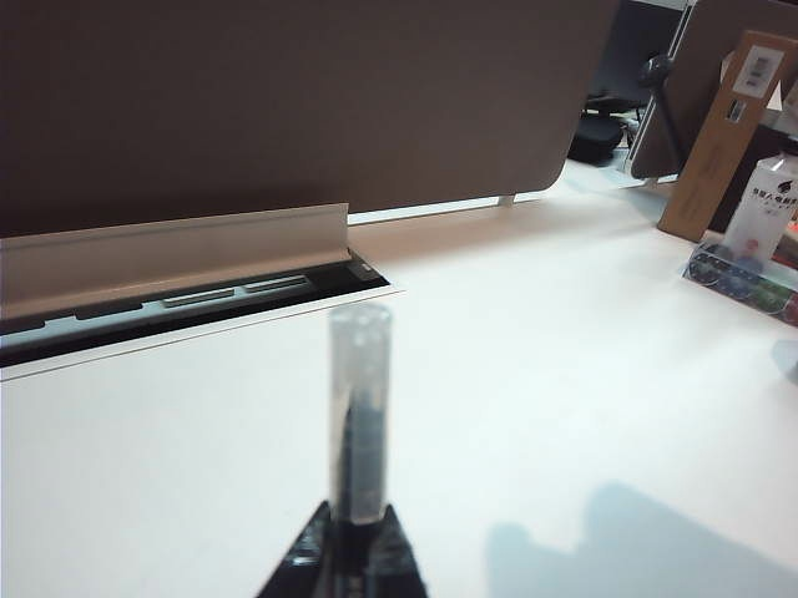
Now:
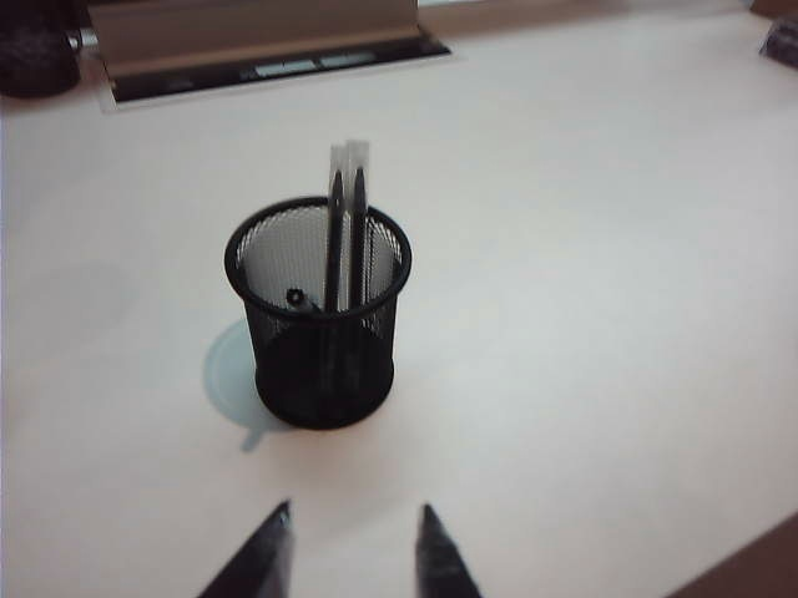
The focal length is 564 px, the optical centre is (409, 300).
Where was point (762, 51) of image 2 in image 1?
[685, 275]
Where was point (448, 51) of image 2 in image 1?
[386, 282]
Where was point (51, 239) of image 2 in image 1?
out of view
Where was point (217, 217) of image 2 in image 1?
[102, 577]
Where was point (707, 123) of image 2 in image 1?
[665, 367]
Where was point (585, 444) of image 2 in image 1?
out of view
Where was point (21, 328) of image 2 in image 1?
out of view
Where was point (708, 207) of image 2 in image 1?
[707, 489]
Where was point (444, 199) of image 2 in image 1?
[416, 506]
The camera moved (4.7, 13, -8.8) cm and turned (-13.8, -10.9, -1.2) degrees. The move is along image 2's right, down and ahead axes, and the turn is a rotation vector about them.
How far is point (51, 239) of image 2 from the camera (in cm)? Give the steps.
Same point in image 1: out of view, so can't triangulate
Depth by eye ≈ 41.1 cm
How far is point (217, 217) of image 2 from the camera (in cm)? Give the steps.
Same point in image 1: (102, 577)
Lens distortion: small
Corrected for the turn = (102, 577) rotated by (13.8, 10.9, 1.2) degrees = (244, 405)
Shift in y = 405 - 217 = 188 px
Pixels from centre = 405 - 300 = 105 px
Depth = (focal length × move down - pixels from centre × move ahead) / shift = (564 × 13 - 105 × (-8.8)) / 188 = (7332 - (-924)) / 188 = 8256 / 188 = 43.9 cm
